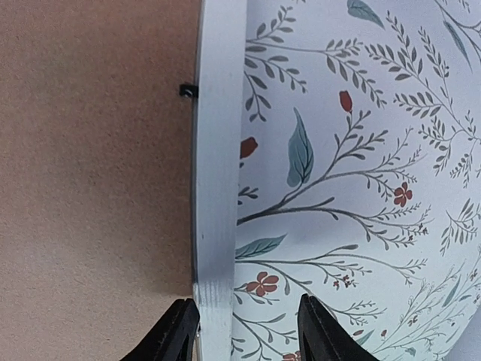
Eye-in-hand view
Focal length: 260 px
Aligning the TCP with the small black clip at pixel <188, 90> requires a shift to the left.
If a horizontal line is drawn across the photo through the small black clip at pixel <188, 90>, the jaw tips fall below it.
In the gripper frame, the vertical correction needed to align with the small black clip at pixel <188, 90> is 7.9 centimetres up.
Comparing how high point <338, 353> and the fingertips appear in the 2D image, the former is lower.
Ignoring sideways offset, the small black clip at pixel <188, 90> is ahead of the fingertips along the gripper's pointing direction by 3.1 centimetres.
